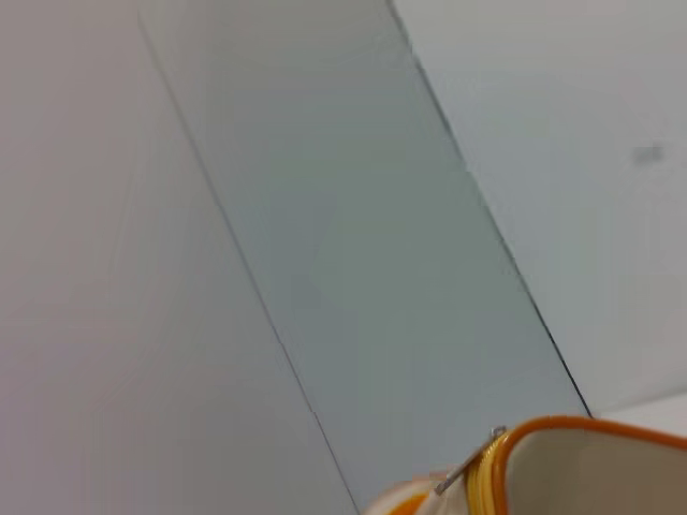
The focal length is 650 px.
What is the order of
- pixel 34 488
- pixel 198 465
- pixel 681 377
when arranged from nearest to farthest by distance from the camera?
pixel 34 488 < pixel 198 465 < pixel 681 377

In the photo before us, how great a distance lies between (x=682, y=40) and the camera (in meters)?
0.630

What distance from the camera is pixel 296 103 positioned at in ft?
2.018

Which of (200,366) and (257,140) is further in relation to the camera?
(257,140)

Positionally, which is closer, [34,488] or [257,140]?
[34,488]

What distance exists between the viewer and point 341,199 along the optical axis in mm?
621

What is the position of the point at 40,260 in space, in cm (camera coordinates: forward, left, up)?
(44.8, 20.1, 0.0)

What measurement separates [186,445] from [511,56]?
52.1 centimetres

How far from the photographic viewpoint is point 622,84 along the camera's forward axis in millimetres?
667

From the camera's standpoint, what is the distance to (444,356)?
65.4cm

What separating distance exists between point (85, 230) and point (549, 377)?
1.739ft

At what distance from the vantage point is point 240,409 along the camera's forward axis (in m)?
0.495

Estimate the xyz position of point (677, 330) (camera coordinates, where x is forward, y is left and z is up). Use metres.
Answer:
(0.705, -0.364, -0.076)

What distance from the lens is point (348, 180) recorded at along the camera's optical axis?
632 mm

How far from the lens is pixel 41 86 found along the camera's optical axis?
1.587ft

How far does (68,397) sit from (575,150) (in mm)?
553

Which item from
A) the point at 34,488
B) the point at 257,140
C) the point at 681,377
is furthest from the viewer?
the point at 681,377

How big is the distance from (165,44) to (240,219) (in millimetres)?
159

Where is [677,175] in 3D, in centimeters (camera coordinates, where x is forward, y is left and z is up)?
(66.4, -34.3, 8.6)

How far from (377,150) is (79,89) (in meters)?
0.289

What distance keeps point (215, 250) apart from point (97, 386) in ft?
0.478

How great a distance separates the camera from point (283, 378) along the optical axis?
1.733 feet

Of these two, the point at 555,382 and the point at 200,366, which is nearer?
the point at 200,366
